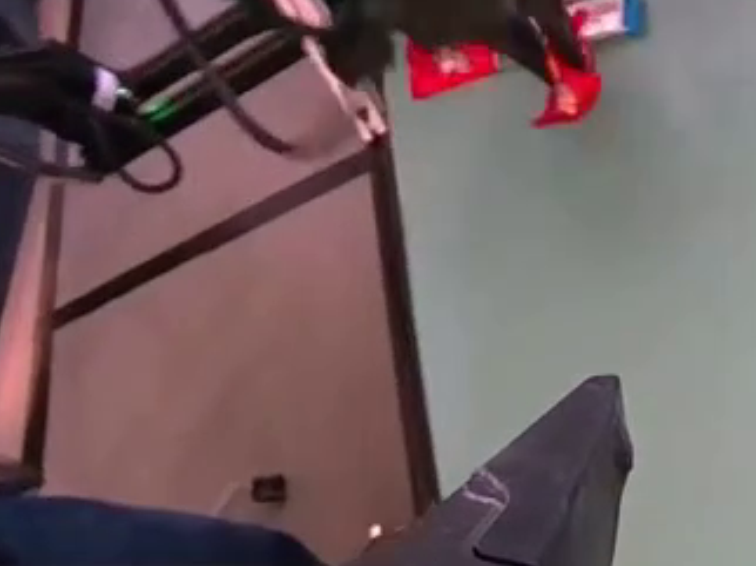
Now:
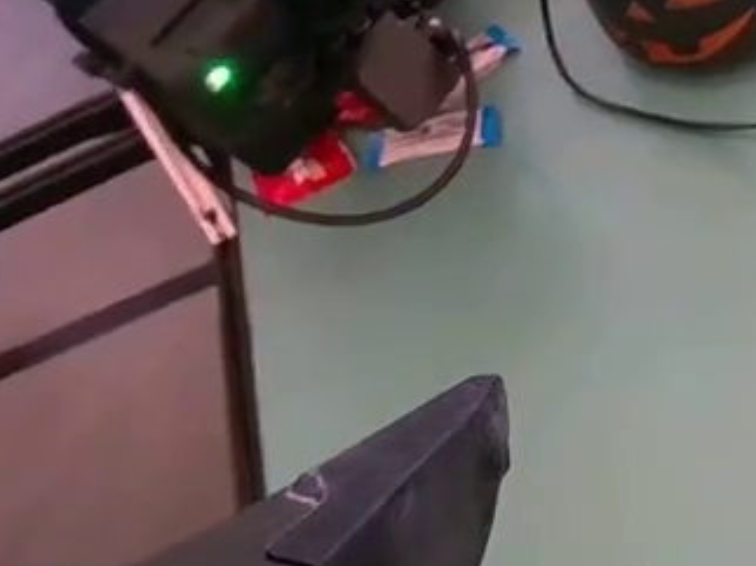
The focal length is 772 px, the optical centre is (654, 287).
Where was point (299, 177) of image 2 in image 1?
[446, 67]
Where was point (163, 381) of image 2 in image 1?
[335, 260]
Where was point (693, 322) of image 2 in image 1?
out of view
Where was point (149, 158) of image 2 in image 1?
[305, 54]
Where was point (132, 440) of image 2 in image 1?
[312, 312]
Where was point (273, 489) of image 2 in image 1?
[431, 385]
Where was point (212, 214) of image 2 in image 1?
[364, 111]
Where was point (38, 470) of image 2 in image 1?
[239, 336]
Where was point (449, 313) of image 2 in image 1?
[595, 216]
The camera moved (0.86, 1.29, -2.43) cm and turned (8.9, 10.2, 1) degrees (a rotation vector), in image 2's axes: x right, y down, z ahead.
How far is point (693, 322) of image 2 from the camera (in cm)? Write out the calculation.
Match in image 1: out of view, so can't triangulate
Depth ≈ 41.2 cm
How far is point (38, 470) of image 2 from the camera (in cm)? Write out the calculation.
Match in image 1: (239, 336)
Lens distortion: too large to triangulate
Depth ≈ 145.3 cm
